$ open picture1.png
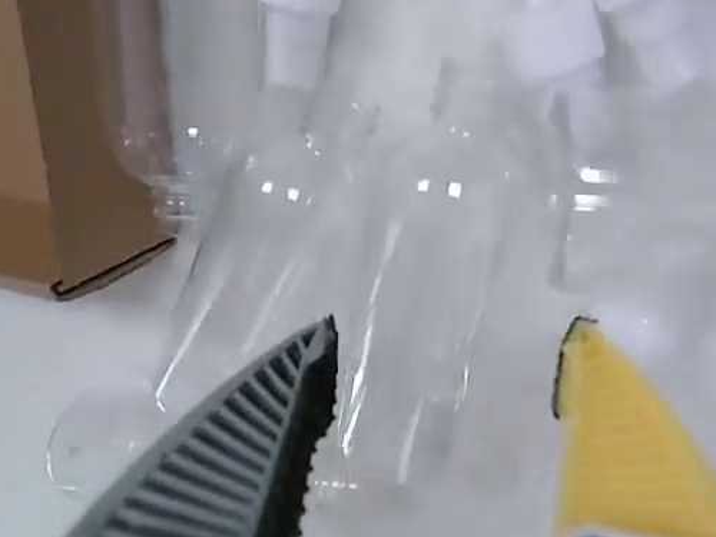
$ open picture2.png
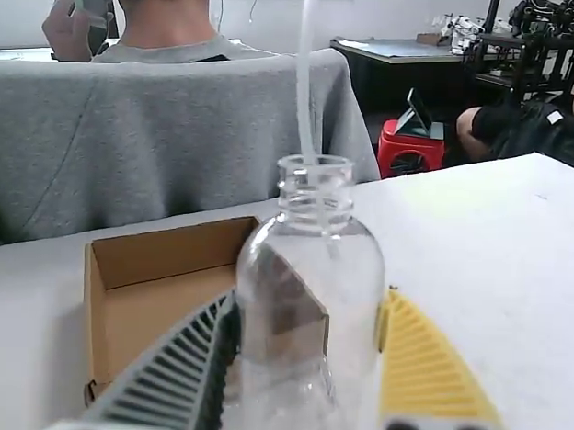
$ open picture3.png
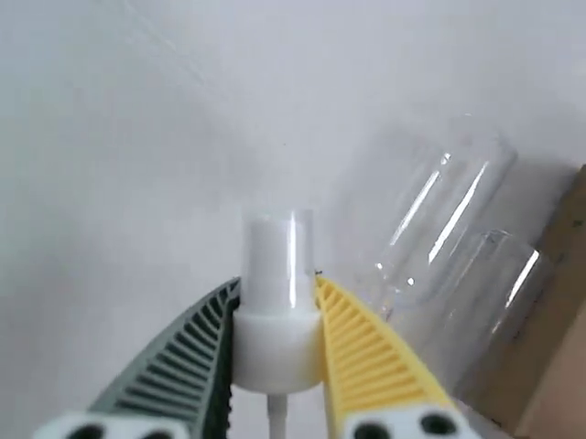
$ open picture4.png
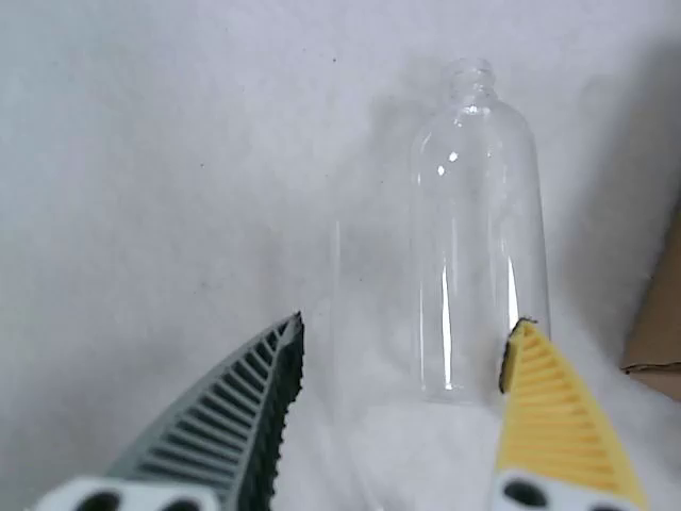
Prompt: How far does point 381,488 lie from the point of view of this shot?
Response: Close to 16 centimetres.

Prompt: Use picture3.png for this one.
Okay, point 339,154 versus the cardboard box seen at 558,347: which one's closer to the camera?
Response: Pretty sure it's the cardboard box seen at 558,347.

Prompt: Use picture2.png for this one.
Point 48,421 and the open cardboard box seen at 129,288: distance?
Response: 14 centimetres

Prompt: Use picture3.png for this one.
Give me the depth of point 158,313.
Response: Approximately 21 centimetres.

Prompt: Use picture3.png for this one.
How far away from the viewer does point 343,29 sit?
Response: Its depth is about 24 centimetres.

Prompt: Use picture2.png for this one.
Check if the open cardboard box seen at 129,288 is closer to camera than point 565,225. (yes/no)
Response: Yes

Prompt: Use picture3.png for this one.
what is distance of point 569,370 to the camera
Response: Looks like 22 centimetres.

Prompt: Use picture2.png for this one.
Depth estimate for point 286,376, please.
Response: Its depth is about 11 centimetres.

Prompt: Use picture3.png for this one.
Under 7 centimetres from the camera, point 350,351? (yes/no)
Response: No

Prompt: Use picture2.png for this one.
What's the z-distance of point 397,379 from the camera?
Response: 9 centimetres, roughly.

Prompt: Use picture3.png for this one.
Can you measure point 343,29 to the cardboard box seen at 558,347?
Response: Straight line: 19 centimetres.

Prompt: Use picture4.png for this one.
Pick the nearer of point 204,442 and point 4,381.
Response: That would be point 204,442.

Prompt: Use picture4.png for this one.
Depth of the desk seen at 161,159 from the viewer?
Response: 18 centimetres from the camera.

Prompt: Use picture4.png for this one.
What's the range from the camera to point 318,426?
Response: Point 318,426 sits about 16 centimetres away.

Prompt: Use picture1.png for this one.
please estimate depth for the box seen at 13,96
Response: Somewhere near 25 centimetres.

